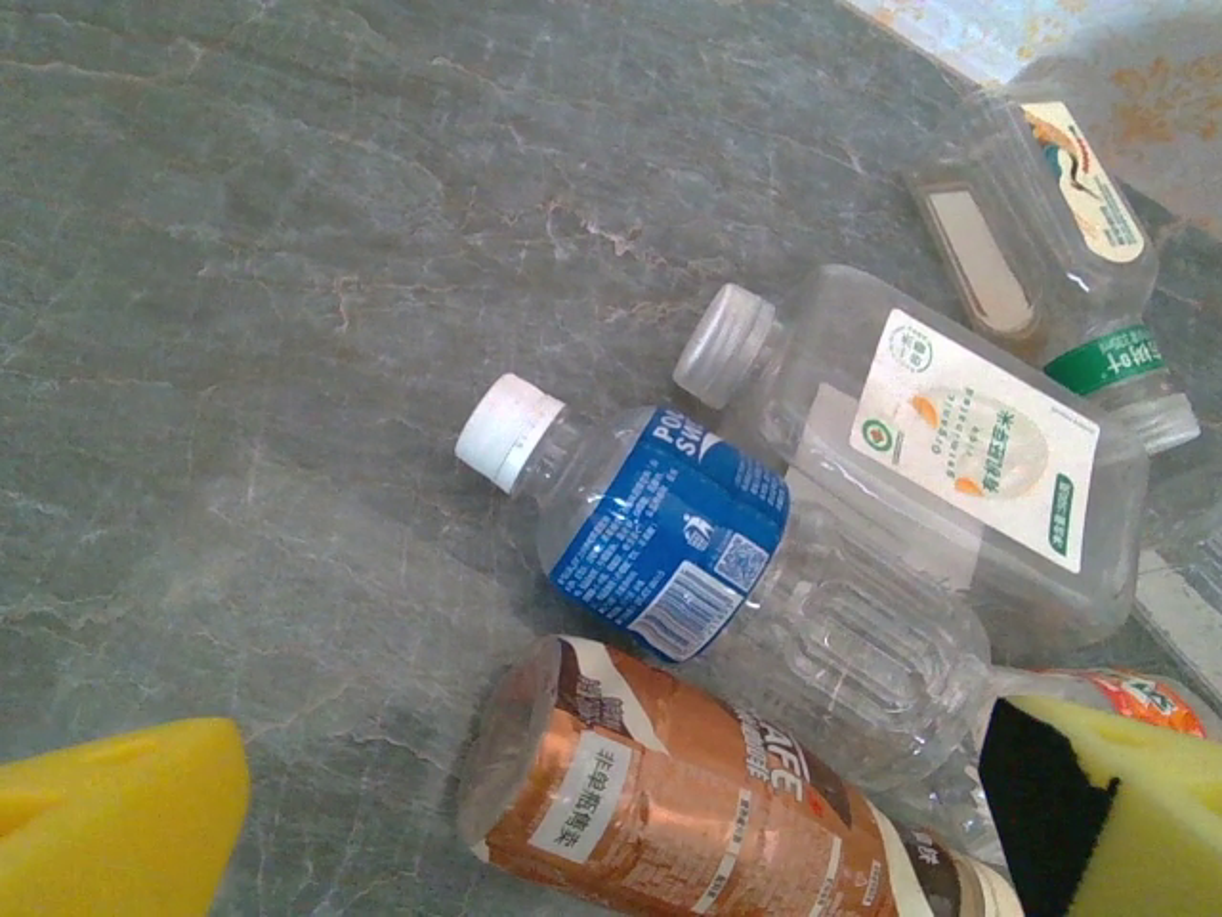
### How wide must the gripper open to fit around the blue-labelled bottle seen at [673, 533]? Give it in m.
0.059 m

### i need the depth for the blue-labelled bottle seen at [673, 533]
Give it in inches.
7.6 in

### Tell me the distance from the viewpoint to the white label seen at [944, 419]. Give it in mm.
246 mm

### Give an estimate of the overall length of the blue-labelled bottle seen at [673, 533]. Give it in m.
0.161 m

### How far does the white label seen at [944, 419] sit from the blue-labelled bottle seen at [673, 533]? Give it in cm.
11.3 cm

